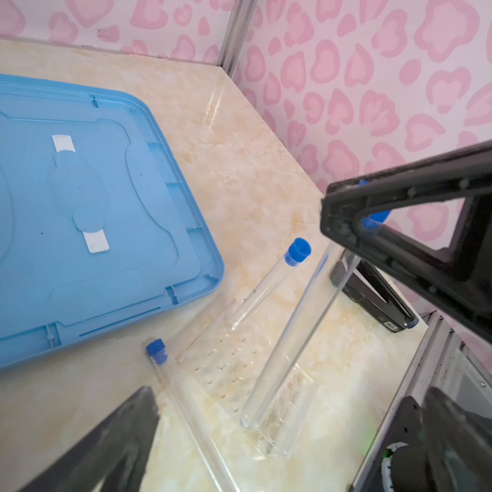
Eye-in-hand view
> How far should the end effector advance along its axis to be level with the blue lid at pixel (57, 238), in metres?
About 0.196 metres, forward only.
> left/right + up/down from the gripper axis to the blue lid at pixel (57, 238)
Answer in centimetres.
Shift 23.1 centimetres left and 3.3 centimetres down.
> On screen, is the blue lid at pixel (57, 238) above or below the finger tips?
The blue lid at pixel (57, 238) appears above the finger tips in the picture.
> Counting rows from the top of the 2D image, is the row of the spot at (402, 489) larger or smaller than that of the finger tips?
The row number is larger for the spot at (402, 489).
